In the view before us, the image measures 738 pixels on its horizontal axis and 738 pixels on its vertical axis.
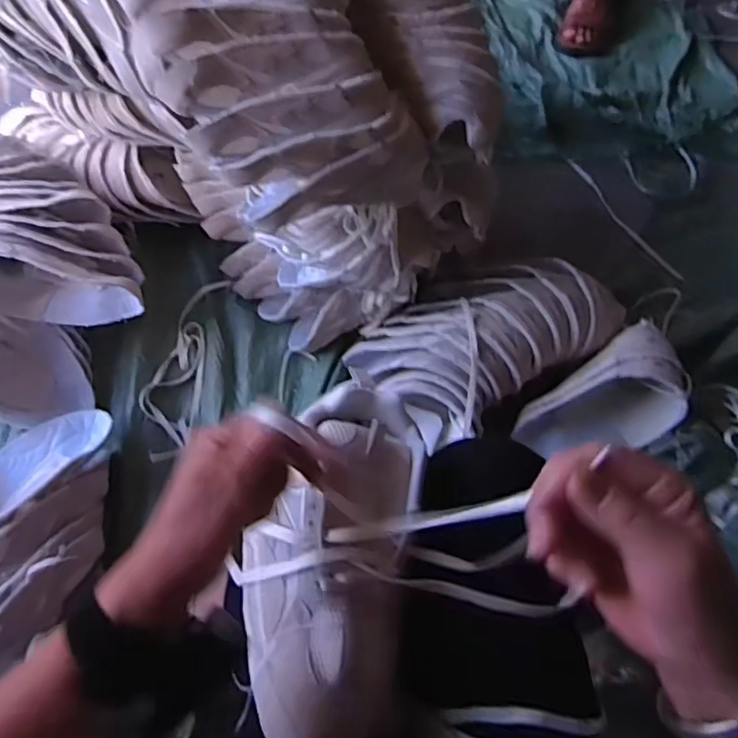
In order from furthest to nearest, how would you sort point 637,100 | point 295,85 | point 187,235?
point 637,100 → point 187,235 → point 295,85

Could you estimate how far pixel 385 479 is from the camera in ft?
1.49

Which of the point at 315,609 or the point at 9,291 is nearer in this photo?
the point at 315,609

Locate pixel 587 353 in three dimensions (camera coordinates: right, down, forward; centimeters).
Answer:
(32.6, -2.9, 89.7)

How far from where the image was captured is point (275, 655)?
0.43 m

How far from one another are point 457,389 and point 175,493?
1.781 ft

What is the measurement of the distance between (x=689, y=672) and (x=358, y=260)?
56.8cm

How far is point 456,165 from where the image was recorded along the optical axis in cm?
76.8

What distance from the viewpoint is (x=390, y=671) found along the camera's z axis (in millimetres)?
458

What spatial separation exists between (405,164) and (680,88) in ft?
3.17

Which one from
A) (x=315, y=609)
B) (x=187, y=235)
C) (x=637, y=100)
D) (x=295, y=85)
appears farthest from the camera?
(x=637, y=100)

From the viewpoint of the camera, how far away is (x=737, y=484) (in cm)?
87.0

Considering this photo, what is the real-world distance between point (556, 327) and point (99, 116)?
75.2 cm

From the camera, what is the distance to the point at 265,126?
0.58 metres

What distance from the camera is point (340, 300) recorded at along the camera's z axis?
0.90m

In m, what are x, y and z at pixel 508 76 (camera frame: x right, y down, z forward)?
(0.292, -0.617, 1.164)

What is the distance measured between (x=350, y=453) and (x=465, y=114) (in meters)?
0.43

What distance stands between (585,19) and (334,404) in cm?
119.7

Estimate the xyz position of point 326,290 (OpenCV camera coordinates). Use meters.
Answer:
(-0.069, -0.128, 0.913)

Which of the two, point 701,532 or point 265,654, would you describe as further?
point 265,654

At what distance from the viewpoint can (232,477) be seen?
335 millimetres

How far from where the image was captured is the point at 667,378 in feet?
2.75

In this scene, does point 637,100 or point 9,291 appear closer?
point 9,291
